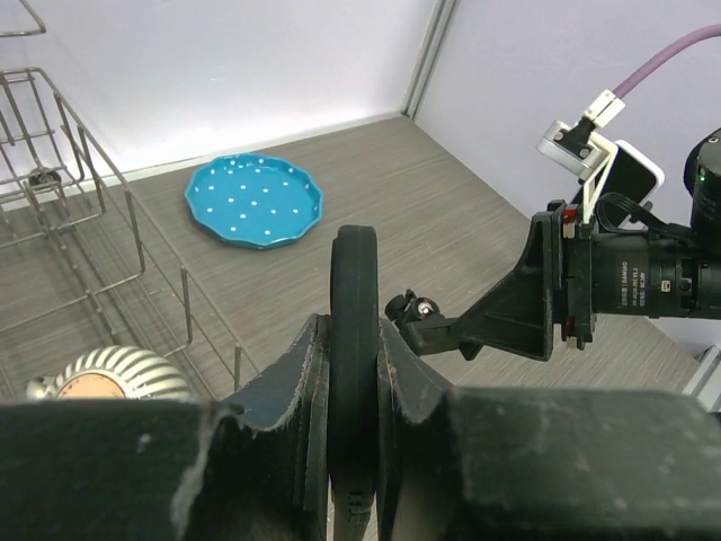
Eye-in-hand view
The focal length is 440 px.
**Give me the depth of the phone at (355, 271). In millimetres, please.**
about 119 millimetres

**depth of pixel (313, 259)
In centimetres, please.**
about 62.5 centimetres

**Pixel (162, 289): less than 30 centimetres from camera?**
nope

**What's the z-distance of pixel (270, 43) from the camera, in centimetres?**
about 67.2 centimetres

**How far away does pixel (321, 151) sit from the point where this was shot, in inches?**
about 31.4 inches

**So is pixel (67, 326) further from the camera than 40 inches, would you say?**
nope

